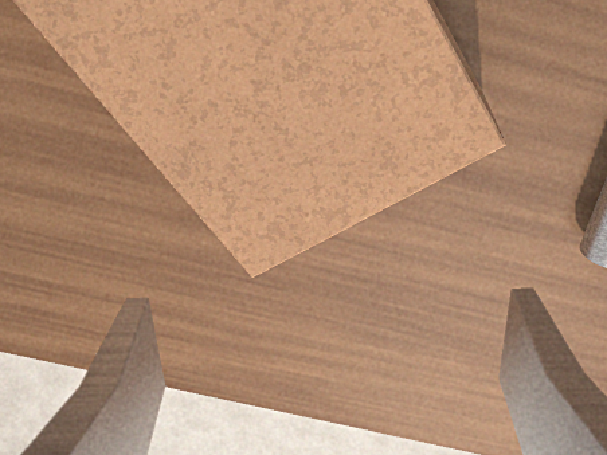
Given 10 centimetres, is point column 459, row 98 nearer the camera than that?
no
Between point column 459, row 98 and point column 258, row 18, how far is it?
6 centimetres
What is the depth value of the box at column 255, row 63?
20 centimetres
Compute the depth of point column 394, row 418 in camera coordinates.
34 centimetres
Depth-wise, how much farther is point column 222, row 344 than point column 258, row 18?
13 centimetres
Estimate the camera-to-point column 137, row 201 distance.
28 centimetres
